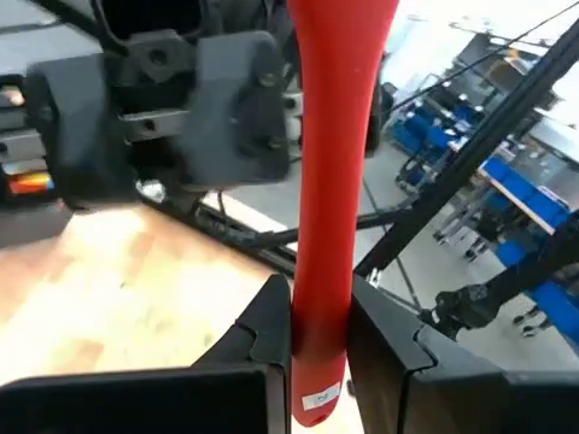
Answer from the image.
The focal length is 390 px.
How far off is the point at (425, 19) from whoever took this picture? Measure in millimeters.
Roughly 5224 mm.
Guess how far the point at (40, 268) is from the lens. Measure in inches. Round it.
Roughly 18 in.
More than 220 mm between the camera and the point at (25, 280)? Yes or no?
Yes.
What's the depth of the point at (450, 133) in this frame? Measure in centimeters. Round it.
Roughly 567 cm.
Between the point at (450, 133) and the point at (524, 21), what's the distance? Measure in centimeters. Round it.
Roughly 157 cm.
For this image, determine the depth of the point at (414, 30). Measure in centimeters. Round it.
Roughly 530 cm.
